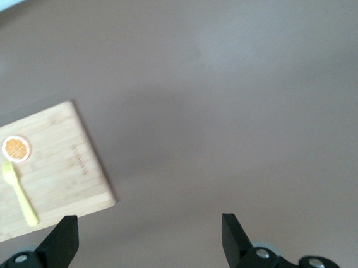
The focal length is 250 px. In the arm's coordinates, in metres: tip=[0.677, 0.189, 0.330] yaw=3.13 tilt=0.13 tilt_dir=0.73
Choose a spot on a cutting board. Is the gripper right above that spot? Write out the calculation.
Cutting board: at (38, 173)
Spot straight below the gripper: (175, 125)
Offset right in the picture ≈ -0.286 m
Offset up in the picture ≈ -0.098 m
Picture right, in the arm's axes = (cos(yaw), sin(yaw)) = (cos(3.13), sin(3.13)) = (-1.000, 0.012)
Picture up, in the arm's axes = (-sin(yaw), cos(yaw)) = (-0.012, -1.000)
Move = offset right · picture right + offset up · picture up = -0.286 · (-1.000, 0.012) + (-0.098) · (-0.012, -1.000) = (0.287, 0.095) m
Goal = tip + move = (0.677, 0.189) + (0.287, 0.095) = (0.964, 0.284) m
Length of the move = √(0.287² + 0.095²) = 0.302 m
Lined up (within 0.02 m)? 0.302 ≥ 0.02, so no
